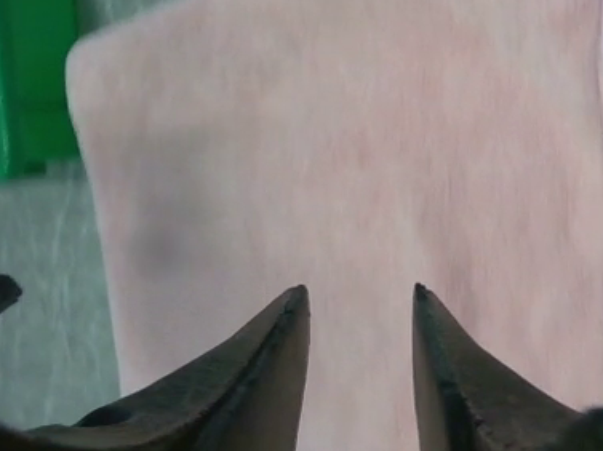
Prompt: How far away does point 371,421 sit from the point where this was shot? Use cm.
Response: 30.6 centimetres

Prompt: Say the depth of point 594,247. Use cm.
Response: 21.8 centimetres

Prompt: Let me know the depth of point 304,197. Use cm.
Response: 32.2 centimetres

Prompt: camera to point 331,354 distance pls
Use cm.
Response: 32.0 centimetres

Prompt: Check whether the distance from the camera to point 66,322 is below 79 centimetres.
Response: yes

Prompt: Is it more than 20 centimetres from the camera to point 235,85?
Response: yes

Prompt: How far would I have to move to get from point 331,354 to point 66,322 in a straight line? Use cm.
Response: 29.2 centimetres

